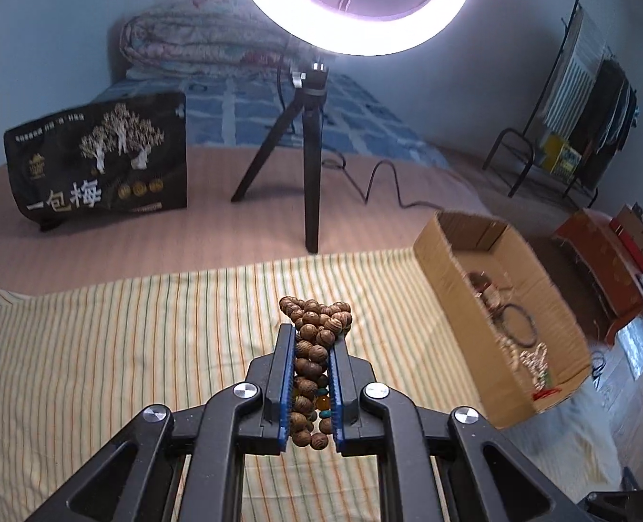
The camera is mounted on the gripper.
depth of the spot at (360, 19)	0.193 m
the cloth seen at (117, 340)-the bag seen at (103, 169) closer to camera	The cloth
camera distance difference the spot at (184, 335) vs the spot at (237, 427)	0.164 m
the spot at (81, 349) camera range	0.181 m
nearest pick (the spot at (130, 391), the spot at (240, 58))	The spot at (130, 391)
